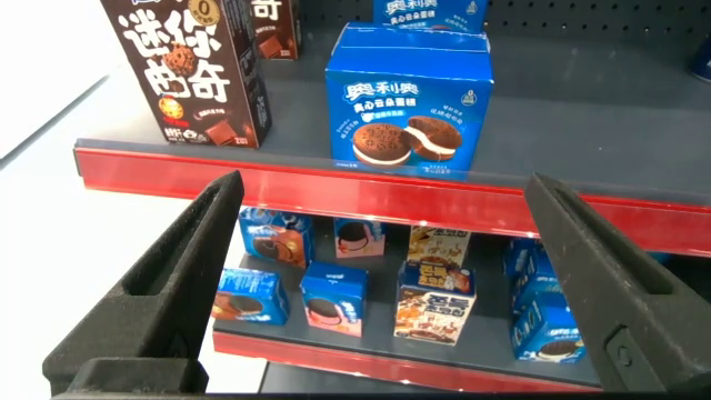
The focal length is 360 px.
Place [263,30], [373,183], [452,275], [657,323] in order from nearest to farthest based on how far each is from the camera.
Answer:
1. [657,323]
2. [373,183]
3. [263,30]
4. [452,275]

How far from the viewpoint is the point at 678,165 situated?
0.305 metres

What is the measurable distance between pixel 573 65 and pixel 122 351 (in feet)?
1.637

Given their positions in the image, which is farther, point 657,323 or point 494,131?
point 494,131

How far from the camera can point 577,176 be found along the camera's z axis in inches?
11.70

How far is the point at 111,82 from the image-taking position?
1.368ft

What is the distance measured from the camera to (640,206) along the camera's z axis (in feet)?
0.915

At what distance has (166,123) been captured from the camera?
0.331m

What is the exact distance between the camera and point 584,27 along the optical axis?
1.495ft

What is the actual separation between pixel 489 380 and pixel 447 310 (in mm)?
148

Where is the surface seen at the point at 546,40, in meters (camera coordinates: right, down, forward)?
(0.243, -0.204, 0.463)

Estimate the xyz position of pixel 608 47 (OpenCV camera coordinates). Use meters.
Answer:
(0.314, -0.190, 0.450)

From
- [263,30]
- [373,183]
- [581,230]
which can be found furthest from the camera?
[263,30]

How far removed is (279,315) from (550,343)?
1.394ft

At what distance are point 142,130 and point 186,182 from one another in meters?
0.075

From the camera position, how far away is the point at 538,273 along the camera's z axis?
1.813ft

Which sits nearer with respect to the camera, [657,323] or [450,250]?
[657,323]

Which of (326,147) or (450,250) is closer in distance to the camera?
(326,147)

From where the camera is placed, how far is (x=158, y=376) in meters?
0.062

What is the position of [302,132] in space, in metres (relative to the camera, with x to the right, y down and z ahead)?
(-0.050, -0.065, 0.346)

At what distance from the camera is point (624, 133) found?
335mm

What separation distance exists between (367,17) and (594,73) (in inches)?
11.35

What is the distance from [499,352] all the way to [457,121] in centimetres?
48.0
